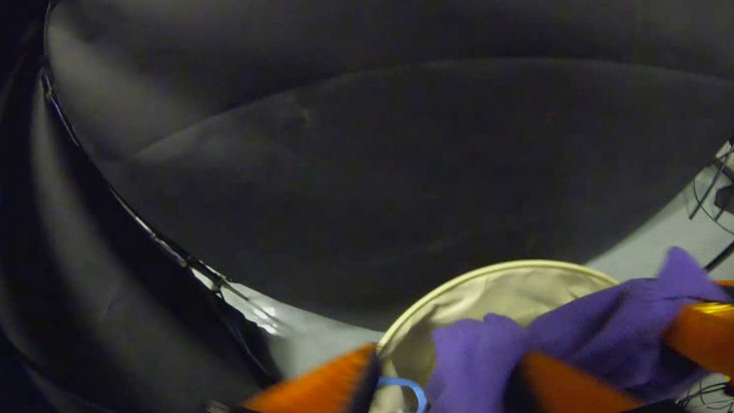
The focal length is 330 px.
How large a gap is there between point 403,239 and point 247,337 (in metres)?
0.464

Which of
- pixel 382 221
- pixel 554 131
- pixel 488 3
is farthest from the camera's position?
pixel 382 221

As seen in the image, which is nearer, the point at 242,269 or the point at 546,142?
the point at 546,142

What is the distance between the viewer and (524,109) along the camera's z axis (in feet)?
1.186

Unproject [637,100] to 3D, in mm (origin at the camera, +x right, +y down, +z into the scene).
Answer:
(407, -199, 336)

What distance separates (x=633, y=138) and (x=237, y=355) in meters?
0.862

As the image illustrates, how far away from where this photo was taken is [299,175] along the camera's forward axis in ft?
1.373

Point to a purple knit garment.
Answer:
[473, 391]

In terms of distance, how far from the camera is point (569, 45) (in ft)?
0.939

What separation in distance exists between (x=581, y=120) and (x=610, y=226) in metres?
0.342

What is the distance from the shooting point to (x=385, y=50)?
0.996ft

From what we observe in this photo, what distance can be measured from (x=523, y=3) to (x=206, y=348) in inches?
28.44

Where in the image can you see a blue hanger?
(422,400)

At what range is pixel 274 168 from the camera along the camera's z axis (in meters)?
0.406

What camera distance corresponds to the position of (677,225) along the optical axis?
0.728 m

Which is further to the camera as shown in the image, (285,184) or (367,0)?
(285,184)

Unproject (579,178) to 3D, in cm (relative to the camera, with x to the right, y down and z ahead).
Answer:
(36.8, -6.0, 46.4)

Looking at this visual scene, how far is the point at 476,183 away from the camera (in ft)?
1.502

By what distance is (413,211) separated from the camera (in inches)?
19.22

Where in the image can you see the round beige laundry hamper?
(503, 266)
